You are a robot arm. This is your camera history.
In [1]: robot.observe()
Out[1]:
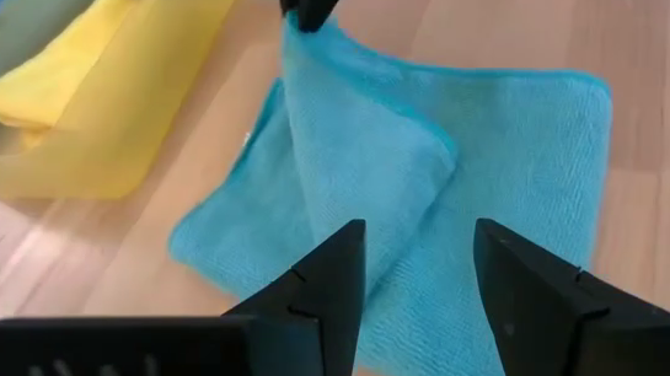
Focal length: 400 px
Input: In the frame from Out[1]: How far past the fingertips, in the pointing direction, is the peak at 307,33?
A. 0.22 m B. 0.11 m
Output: B.
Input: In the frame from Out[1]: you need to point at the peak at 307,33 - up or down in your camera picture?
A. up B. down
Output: A.
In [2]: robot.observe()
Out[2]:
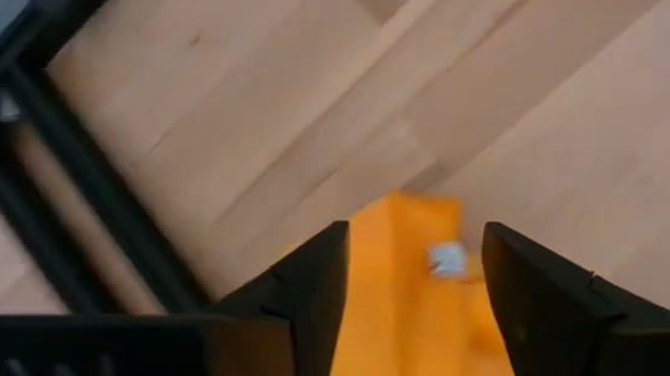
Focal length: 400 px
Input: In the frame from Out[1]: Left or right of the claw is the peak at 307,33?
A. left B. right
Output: A.
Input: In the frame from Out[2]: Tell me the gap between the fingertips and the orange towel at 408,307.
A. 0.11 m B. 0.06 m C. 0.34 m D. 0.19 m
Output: A.
